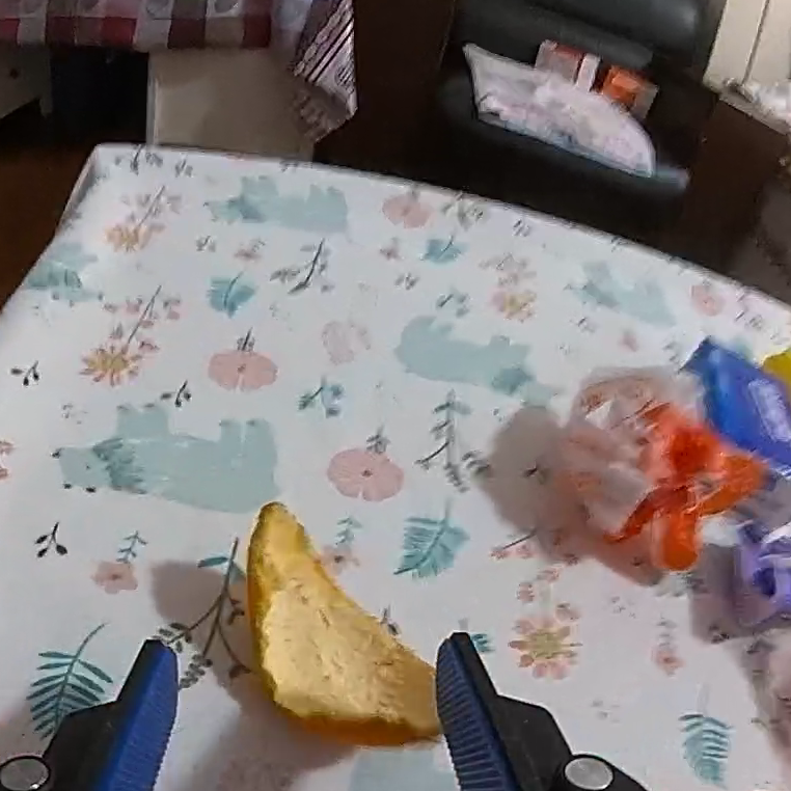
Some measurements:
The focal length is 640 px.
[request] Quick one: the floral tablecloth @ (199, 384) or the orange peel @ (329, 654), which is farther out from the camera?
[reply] Farther: the floral tablecloth
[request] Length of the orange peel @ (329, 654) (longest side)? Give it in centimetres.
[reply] About 5.5 cm, I think.
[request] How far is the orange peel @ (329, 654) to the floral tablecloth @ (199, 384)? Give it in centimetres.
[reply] The distance is about 10.7 cm.
